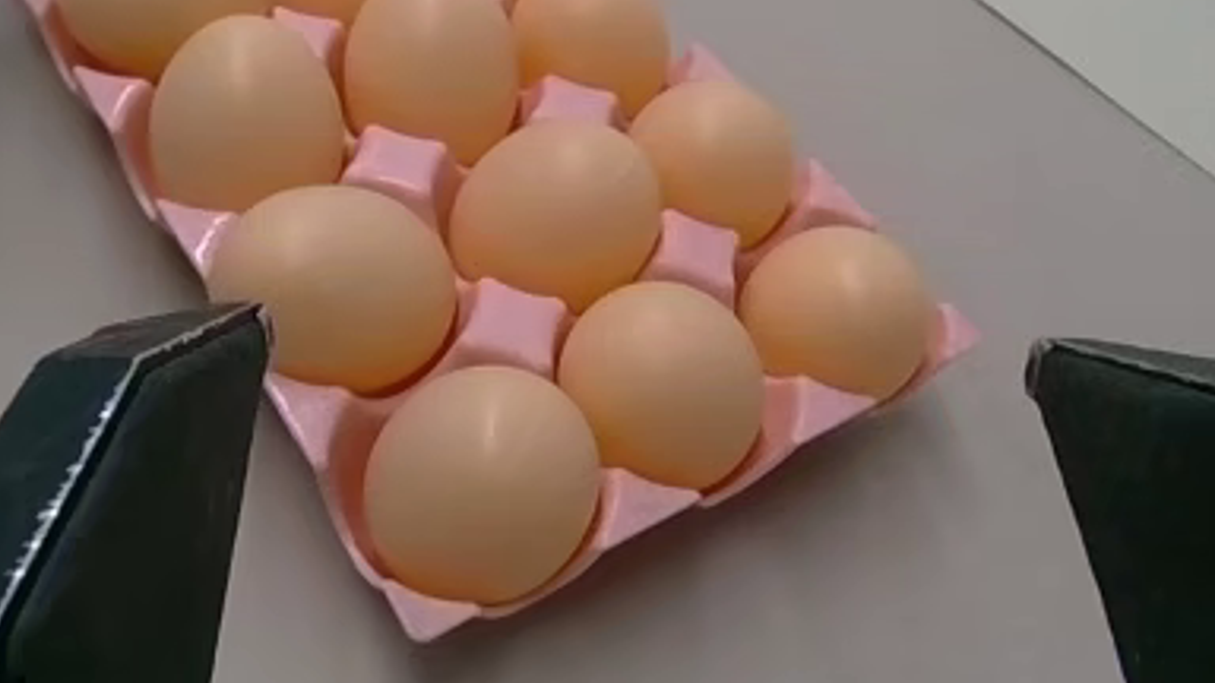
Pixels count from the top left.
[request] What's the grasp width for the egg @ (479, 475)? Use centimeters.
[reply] 3.9 cm
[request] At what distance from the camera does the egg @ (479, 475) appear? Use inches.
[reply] 8.1 in
